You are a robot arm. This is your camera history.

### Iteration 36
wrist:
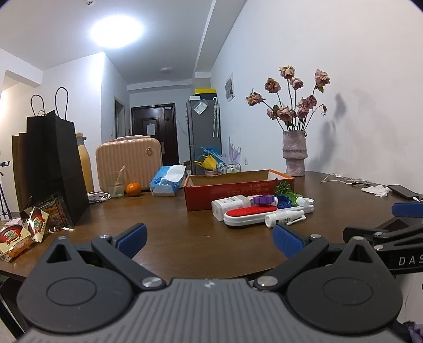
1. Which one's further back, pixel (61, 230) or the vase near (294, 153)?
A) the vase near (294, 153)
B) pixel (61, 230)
A
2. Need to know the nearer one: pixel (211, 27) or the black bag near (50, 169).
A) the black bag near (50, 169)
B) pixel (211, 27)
A
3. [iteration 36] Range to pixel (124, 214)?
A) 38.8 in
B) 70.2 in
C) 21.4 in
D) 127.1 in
C
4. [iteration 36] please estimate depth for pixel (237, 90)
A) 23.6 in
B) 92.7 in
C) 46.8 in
B

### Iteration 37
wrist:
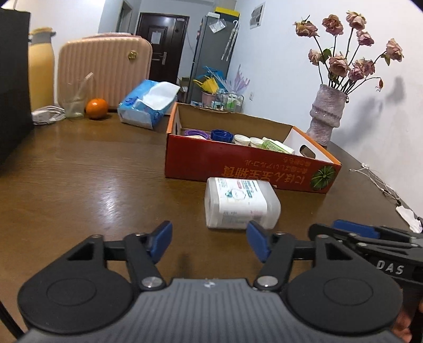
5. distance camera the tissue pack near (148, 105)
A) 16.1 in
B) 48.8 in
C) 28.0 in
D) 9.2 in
A
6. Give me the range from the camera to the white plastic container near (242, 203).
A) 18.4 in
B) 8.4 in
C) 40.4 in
B
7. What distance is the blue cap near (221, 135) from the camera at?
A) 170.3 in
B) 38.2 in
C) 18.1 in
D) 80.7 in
C
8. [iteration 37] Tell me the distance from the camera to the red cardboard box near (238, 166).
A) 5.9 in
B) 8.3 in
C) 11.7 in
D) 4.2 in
C
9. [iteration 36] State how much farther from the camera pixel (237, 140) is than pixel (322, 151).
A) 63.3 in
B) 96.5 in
A
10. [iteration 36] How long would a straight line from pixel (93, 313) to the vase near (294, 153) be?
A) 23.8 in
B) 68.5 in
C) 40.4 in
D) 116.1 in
C
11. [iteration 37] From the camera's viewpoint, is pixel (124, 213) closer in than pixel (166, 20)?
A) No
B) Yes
B
